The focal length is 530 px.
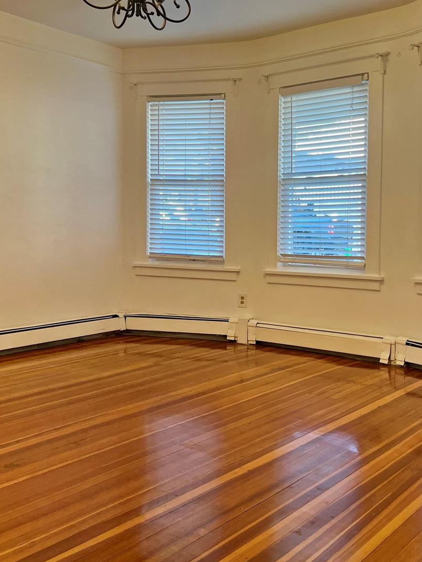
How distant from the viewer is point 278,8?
436 cm

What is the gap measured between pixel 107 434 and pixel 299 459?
1069 millimetres

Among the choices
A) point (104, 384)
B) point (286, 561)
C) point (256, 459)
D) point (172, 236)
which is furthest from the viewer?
point (172, 236)

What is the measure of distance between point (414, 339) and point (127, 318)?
115 inches

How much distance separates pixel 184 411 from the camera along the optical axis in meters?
3.39

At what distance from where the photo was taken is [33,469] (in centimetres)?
264

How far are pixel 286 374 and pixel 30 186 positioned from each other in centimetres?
288

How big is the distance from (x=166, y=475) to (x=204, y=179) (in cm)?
354

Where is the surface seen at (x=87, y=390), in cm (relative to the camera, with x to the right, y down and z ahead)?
(-86, 76, 386)

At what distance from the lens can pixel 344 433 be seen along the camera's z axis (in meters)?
3.00

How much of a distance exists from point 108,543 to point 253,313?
3.55m

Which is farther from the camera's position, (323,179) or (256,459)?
(323,179)

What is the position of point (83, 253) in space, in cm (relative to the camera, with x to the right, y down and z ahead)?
(-129, -29, 545)

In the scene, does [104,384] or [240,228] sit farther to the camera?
[240,228]

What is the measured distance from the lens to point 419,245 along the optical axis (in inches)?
171

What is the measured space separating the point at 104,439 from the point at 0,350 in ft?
7.50

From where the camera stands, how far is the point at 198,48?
210 inches

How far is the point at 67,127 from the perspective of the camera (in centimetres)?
520

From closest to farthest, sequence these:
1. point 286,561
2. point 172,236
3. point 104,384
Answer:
point 286,561 → point 104,384 → point 172,236

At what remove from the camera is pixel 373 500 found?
2.28m

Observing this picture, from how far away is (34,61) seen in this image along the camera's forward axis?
4.88 meters

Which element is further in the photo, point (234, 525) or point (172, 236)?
point (172, 236)

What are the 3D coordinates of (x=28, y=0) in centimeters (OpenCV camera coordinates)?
(-153, -234, 434)
